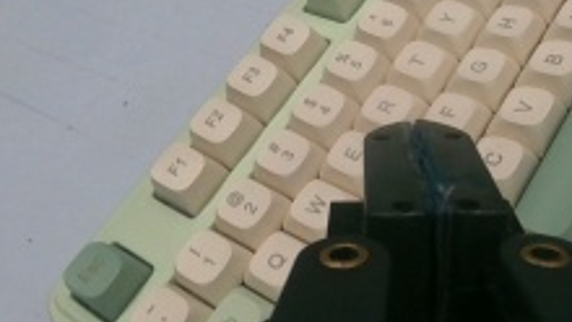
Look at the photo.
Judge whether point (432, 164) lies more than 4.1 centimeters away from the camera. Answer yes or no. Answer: Yes
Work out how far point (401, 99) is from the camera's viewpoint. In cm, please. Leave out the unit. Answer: 16.8
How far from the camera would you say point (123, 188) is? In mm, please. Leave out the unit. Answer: 242
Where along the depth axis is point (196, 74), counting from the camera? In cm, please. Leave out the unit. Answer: 26.7
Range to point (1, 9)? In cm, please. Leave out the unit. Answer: 37.3
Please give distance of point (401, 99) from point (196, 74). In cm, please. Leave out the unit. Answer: 12.5
